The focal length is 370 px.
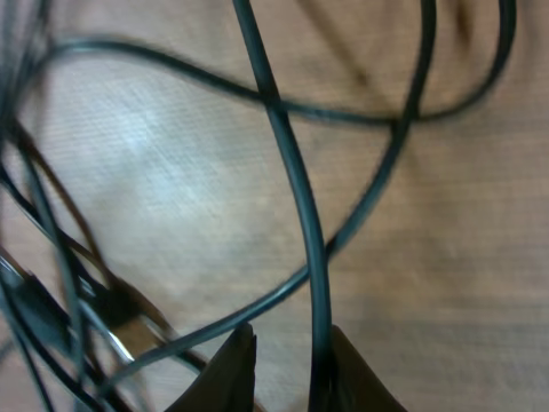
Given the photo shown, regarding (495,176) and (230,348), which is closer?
(230,348)

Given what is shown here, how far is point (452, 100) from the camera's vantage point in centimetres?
10.1

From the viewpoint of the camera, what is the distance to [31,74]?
146 mm

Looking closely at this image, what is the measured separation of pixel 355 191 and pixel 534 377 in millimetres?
73

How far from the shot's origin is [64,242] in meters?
0.150

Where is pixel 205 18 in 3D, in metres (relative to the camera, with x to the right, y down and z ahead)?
(-0.022, -0.061, 0.121)

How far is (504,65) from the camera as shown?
9.6cm

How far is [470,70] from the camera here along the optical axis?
0.098 metres

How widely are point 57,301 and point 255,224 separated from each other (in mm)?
94

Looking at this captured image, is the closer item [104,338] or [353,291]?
[353,291]

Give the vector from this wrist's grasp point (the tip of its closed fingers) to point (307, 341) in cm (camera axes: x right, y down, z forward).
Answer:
(0.7, 1.0, 2.7)

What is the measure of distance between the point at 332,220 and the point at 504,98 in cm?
5.8

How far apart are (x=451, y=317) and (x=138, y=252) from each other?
0.108 m

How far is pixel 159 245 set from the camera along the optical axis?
5.36 inches

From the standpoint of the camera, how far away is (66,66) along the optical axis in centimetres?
14.1

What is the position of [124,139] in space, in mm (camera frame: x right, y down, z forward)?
(-54, -24, 136)

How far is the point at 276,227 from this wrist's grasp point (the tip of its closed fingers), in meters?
0.038

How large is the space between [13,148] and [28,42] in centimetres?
4.2

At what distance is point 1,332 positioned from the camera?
167 mm

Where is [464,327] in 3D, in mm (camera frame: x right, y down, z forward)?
(56, 36, 106)

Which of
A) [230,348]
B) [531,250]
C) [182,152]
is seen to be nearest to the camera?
[230,348]

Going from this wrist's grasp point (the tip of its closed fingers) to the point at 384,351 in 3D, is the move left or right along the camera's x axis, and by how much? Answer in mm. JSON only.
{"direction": "right", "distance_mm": 31}

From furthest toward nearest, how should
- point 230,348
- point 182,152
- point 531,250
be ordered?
point 182,152, point 531,250, point 230,348

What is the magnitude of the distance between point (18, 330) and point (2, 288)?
1.9 centimetres

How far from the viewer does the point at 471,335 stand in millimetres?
105

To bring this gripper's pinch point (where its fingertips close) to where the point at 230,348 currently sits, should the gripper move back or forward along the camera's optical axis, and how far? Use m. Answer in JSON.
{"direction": "back", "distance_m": 0.019}

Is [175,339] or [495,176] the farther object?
[175,339]
